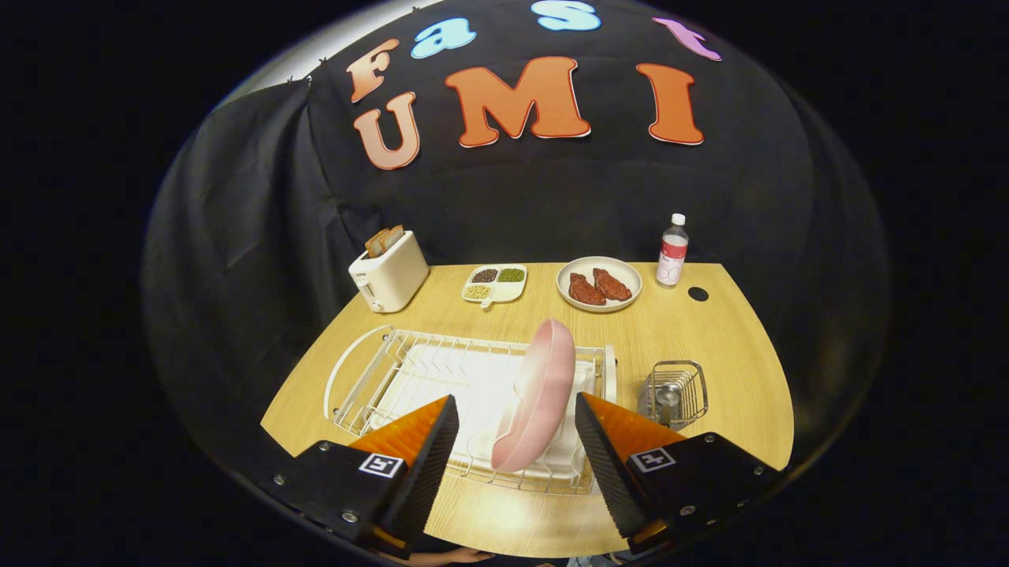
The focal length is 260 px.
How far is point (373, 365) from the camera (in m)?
0.388
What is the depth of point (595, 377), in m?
0.364
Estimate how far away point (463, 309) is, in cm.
58.1
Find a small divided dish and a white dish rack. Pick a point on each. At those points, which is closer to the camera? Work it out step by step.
Small divided dish: pixel (502, 290), depth ≈ 60.7 cm
White dish rack: pixel (426, 365), depth ≈ 44.5 cm
Comparison: 44.5 < 60.7
Closer to the camera: white dish rack
